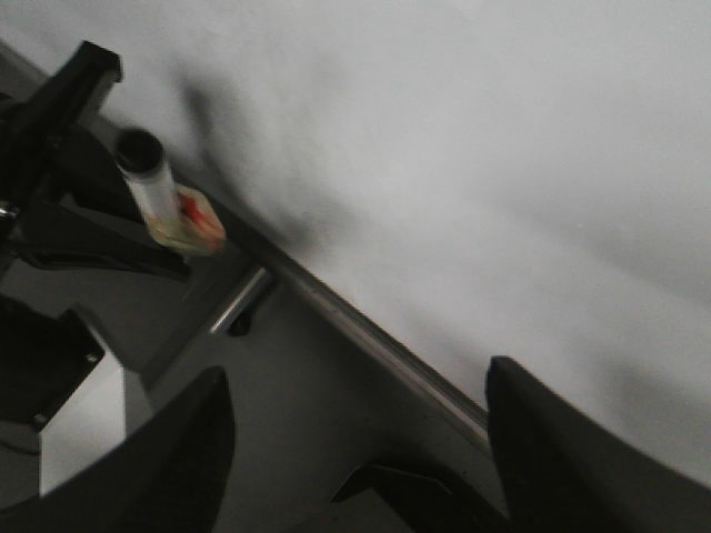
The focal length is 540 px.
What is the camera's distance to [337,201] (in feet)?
0.90

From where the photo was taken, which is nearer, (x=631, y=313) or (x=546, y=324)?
(x=631, y=313)

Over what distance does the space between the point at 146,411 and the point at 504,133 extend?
0.45 m

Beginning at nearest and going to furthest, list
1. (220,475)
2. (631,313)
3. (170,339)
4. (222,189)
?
1. (220,475)
2. (631,313)
3. (222,189)
4. (170,339)

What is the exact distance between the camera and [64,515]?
2.53 inches

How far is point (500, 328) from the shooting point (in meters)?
0.22

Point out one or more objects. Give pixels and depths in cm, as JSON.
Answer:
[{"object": "board", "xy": [467, 146], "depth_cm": 20.2}, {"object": "held pen", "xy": [150, 183], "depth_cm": 23.1}]

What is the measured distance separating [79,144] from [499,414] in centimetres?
22.5

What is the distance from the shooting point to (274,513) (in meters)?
1.18

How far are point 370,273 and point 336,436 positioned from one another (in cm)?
99.5

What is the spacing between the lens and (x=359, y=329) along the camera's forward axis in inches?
11.53

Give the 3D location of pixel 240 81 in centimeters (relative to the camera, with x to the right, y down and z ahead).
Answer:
(-6.7, -9.7, 30.5)

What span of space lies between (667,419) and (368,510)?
0.76 meters

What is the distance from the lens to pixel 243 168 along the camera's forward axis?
1.102ft

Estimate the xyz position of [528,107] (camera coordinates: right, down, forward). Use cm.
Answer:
(5.5, -4.8, 17.9)

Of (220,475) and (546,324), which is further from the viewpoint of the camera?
(546,324)

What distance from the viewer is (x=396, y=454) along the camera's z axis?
1.11m

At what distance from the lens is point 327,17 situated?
0.24 m
